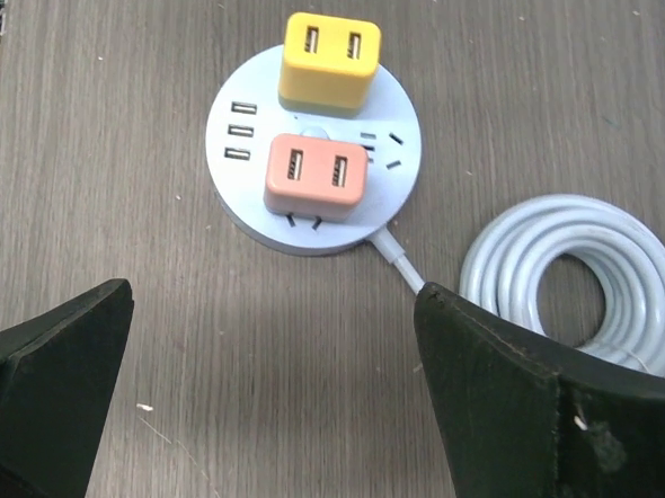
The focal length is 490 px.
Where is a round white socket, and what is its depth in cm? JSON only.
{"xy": [249, 117], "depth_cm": 24.3}
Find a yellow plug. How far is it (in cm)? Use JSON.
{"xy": [331, 44], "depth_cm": 20.2}
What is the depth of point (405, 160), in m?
0.24
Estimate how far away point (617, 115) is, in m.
0.28
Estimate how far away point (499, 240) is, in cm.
24.2
